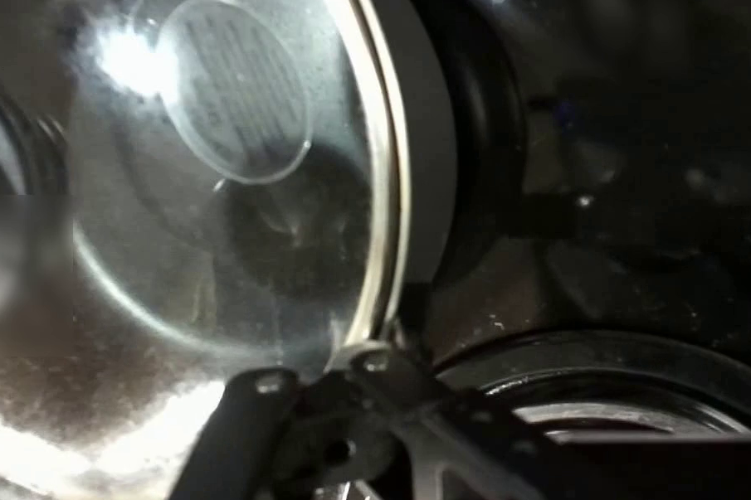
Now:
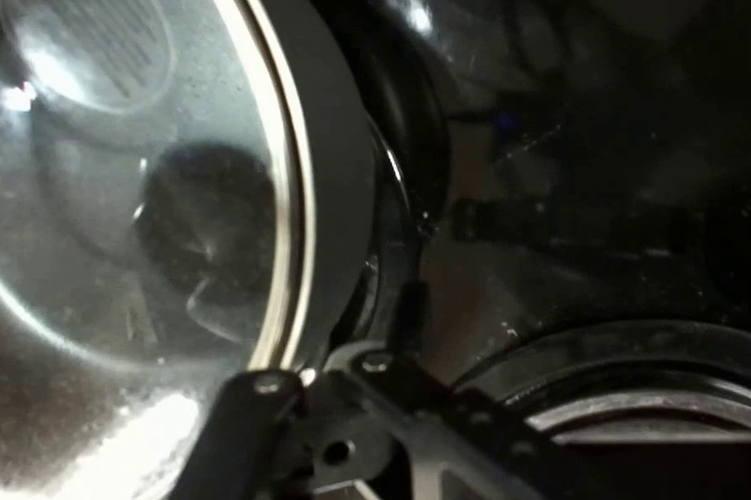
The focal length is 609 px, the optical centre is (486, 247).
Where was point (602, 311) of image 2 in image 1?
[591, 318]
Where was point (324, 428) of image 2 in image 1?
on the gripper
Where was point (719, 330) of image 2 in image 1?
[707, 354]
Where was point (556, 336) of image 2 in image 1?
[543, 336]
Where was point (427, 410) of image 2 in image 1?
on the gripper
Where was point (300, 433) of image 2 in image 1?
on the gripper
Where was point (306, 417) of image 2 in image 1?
on the gripper
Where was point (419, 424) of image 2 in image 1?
on the gripper
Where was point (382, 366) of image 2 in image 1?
on the gripper
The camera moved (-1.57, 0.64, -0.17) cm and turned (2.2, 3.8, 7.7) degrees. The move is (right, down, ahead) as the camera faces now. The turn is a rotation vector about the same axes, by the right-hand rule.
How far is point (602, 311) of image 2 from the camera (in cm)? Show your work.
Match in image 1: (591, 318)
Lens distortion: small
Corrected for the turn = (591, 318) rotated by (-2.2, -3.8, -7.7) degrees = (560, 329)
Disparity in x = 560 - 602 = -42 px
Pixels from centre = 560 - 486 = 74 px
Depth = (focal length * move right - pixels from centre * move ahead) / disparity = (609 * (-1.57) - 74 * (-0.17)) / (-42) = (-956.13 - (-12.58)) / (-42) = -943.55 / (-42) = 22.5 cm
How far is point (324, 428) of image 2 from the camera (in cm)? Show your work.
Match in image 1: it moves with the camera, so can't triangulate
Estimated depth: about 11.0 cm
